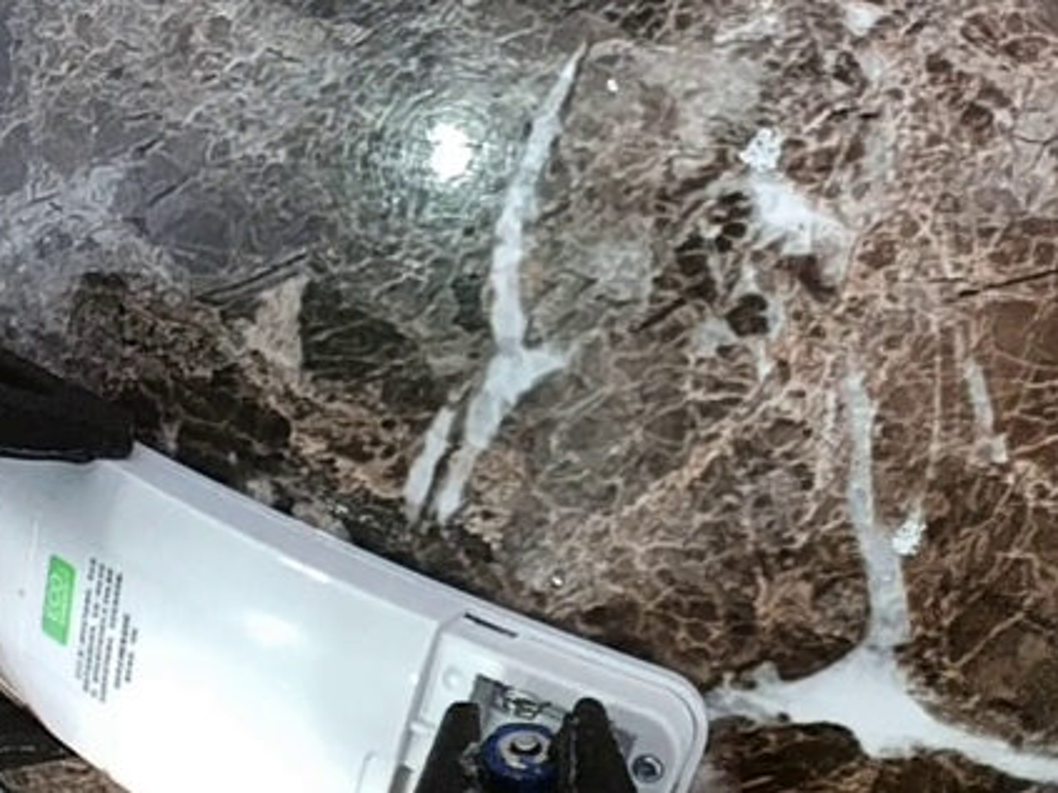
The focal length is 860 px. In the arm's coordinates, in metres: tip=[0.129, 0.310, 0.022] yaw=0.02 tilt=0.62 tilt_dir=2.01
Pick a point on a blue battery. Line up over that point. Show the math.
Blue battery: pixel (518, 751)
Spot straight below the gripper: (522, 737)
Gap right in the image ≈ 0.003 m
Gap up in the image ≈ 0.002 m
Image right, in the arm's axes = (cos(yaw), sin(yaw)) = (cos(0.02), sin(0.02)) = (1.000, 0.020)
Image up, in the arm's axes = (-sin(yaw), cos(yaw)) = (-0.020, 1.000)
Move = gap right × image right + gap up × image up = 0.003 × (1.000, 0.020) + 0.002 × (-0.020, 1.000) = (0.003, 0.002) m
Goal = tip + move = (0.129, 0.310) + (0.003, 0.002) = (0.132, 0.312) m
Length of the move = √(0.003² + 0.002²) = 0.004 m
Lined up before moving (within 0.02 m)? 0.004 < 0.02, so yes
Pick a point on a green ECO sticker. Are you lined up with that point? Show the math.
Green ECO sticker: pixel (61, 576)
Spot straight below the gripper: (522, 737)
Gap right in the image ≈ -0.080 m
Gap up in the image ≈ 0.011 m
Image right, in the arm's axes = (cos(yaw), sin(yaw)) = (cos(0.02), sin(0.02)) = (1.000, 0.020)
Image up, in the arm's axes = (-sin(yaw), cos(yaw)) = (-0.020, 1.000)
Move = gap right × image right + gap up × image up = -0.080 × (1.000, 0.020) + 0.011 × (-0.020, 1.000) = (-0.080, 0.009) m
Goal = tip + move = (0.129, 0.310) + (-0.080, 0.009) = (0.049, 0.319) m
Length of the move = √((-0.080)² + 0.009²) = 0.081 m
Lined up (within 0.02 m)? 0.081 ≥ 0.02, so no
